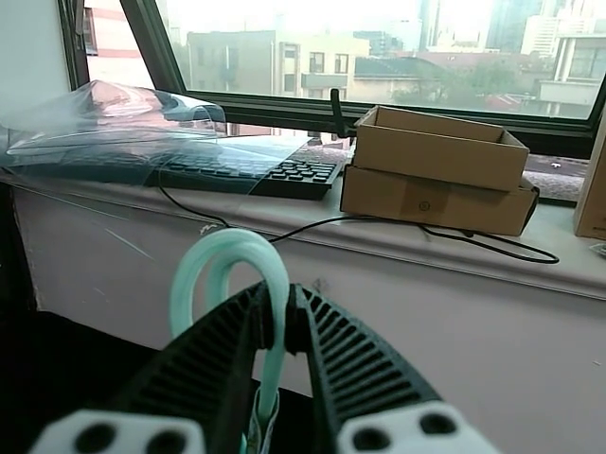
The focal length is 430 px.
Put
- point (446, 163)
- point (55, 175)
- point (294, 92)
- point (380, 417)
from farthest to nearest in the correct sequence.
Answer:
point (294, 92)
point (55, 175)
point (446, 163)
point (380, 417)

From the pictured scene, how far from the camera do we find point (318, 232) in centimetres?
48.3

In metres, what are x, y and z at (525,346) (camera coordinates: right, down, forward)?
(0.238, 0.133, 0.457)

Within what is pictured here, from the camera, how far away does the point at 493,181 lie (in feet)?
1.38

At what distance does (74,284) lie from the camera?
70.0 cm

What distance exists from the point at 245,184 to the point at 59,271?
0.38m

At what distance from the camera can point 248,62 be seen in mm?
870

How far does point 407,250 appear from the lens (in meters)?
0.45

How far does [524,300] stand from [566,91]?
0.44m

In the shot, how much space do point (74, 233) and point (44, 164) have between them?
0.11 meters

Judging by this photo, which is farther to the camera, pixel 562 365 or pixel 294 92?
pixel 294 92

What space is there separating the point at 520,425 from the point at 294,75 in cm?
68.5

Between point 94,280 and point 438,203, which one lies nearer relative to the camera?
point 438,203

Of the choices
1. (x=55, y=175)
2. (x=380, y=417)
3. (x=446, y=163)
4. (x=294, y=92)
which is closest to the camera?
(x=380, y=417)

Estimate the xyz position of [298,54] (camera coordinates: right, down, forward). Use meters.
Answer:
(-0.004, -0.321, 0.828)

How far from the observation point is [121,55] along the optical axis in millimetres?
861

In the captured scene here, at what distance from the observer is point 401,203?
1.516 feet

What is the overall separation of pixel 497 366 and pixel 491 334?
0.137ft

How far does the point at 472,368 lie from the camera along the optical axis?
0.49 m

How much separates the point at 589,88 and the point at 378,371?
0.78 m

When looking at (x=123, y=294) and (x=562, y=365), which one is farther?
(x=123, y=294)

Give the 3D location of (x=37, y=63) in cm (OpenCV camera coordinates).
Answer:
(-44.0, -26.3, 71.8)

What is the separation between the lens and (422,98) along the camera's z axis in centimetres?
78.4
